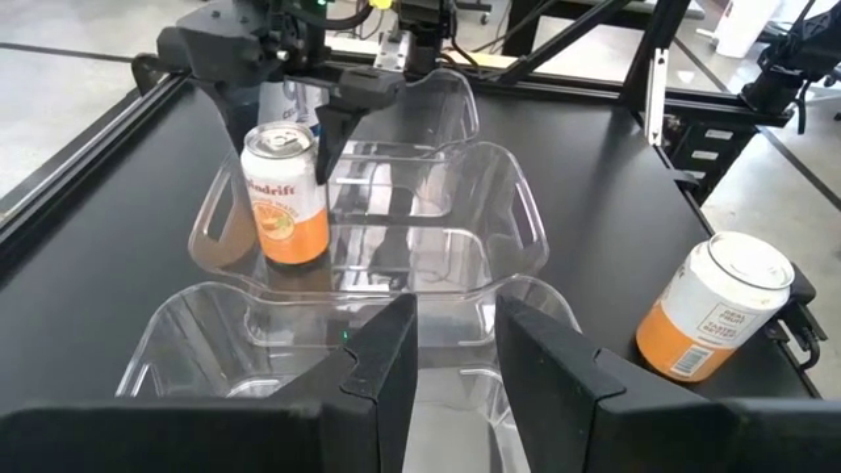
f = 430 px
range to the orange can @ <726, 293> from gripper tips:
0.264 metres
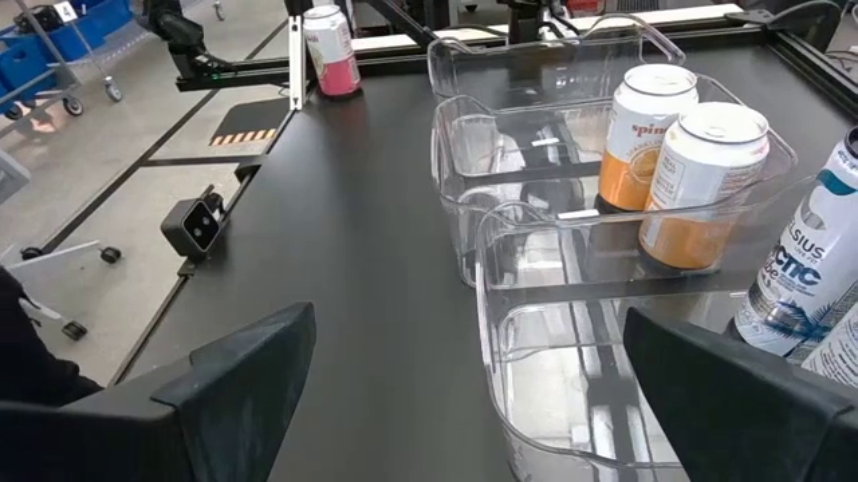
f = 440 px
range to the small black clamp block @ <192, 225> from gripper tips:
0.420 metres
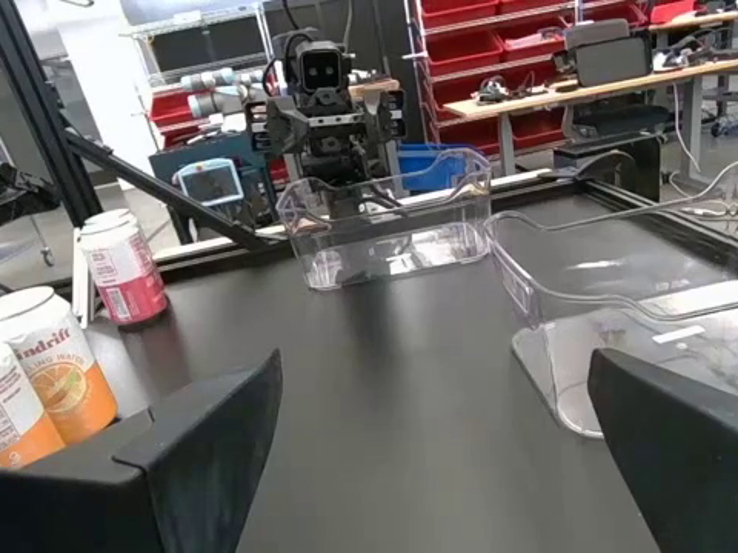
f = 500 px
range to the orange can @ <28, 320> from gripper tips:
0.368 metres
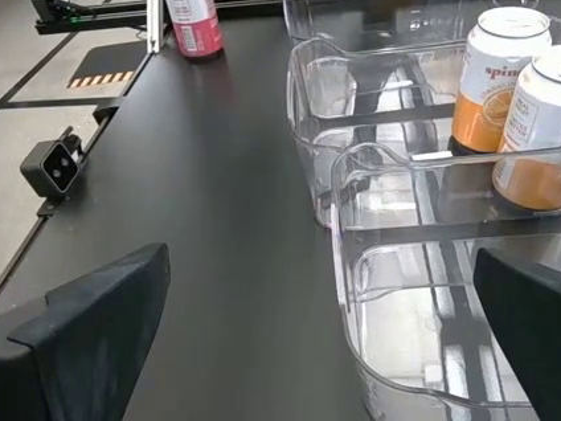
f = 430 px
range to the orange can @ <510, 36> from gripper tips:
0.320 metres
